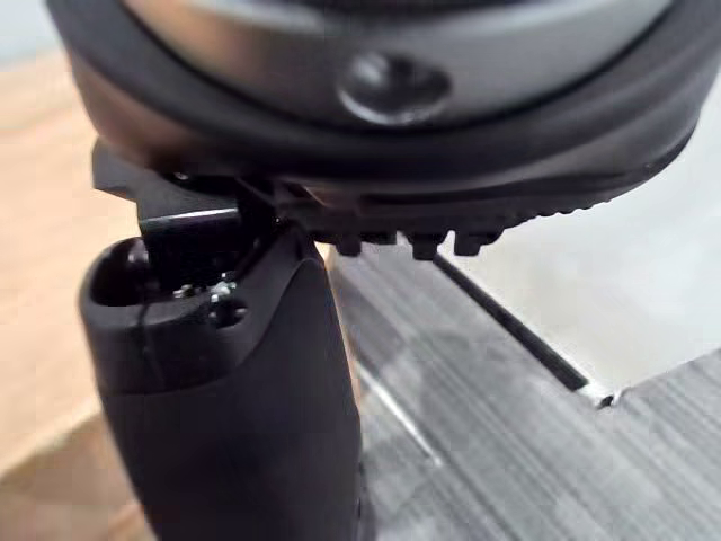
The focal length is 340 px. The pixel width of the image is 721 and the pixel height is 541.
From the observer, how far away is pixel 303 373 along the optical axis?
6.7 cm

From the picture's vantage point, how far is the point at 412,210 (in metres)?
0.068

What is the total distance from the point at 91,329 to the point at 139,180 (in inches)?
1.06

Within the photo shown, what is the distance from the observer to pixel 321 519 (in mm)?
72

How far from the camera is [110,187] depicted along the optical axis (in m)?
0.062

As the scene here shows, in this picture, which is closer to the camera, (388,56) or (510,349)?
(388,56)

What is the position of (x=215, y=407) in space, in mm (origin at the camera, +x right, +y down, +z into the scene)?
(-24, 21, 53)

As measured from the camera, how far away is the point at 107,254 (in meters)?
0.062

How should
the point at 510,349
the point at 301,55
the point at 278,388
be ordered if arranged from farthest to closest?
the point at 510,349, the point at 278,388, the point at 301,55

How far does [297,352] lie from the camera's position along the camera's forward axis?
0.215 feet

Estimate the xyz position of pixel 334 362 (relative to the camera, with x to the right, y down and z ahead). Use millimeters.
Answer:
(-8, 20, 78)

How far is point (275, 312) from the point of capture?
0.060 meters

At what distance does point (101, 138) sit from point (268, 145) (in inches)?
1.28

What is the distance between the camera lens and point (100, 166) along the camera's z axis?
63 millimetres

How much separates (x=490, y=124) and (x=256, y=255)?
4.2 centimetres

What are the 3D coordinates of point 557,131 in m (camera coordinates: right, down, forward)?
(0.028, -0.021, 0.049)

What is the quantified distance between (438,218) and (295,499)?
6.3 centimetres

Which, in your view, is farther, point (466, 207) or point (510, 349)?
point (510, 349)

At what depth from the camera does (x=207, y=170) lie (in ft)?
0.178

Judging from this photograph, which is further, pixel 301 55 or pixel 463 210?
pixel 463 210

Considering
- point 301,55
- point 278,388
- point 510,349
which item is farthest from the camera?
point 510,349

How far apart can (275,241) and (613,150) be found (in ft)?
0.193
